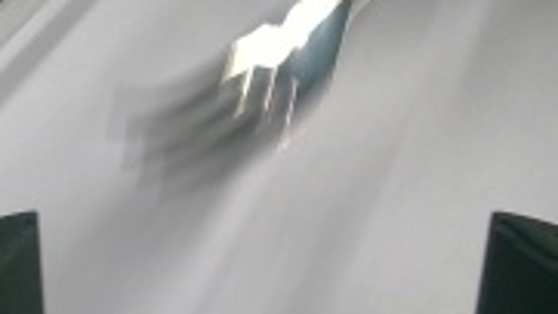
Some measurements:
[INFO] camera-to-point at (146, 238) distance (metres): 0.177
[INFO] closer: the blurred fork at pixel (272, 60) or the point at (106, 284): point at (106, 284)
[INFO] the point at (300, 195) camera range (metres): 0.193
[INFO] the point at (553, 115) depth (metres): 0.226
